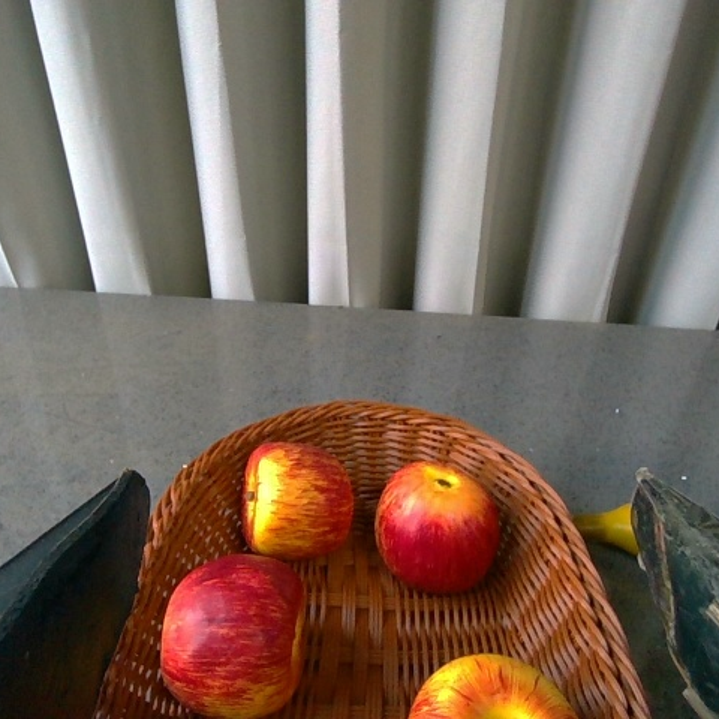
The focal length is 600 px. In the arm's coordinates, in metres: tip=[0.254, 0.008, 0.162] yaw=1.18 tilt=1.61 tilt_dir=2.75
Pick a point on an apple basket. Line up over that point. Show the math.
Apple basket: pixel (379, 635)
Going straight down, the gripper lands: below the image
Error right in the image ≈ 0.023 m
Error up in the image ≈ 0.139 m
Image right, in the arm's axes = (cos(yaw), sin(yaw)) = (cos(1.18), sin(1.18)) = (0.381, 0.925)
Image up, in the arm's axes = (-sin(yaw), cos(yaw)) = (-0.925, 0.381)
Move = error right * image right + error up * image up = 0.023 * (0.381, 0.925) + 0.139 * (-0.925, 0.381) = (-0.120, 0.074) m
Target = tip + move = (0.254, 0.008) + (-0.120, 0.074) = (0.134, 0.082) m
Length of the move = sqrt((-0.120)^2 + 0.074^2) = 0.141 m
Lined up before the move (within 0.02 m)? 0.141 >= 0.02, so no
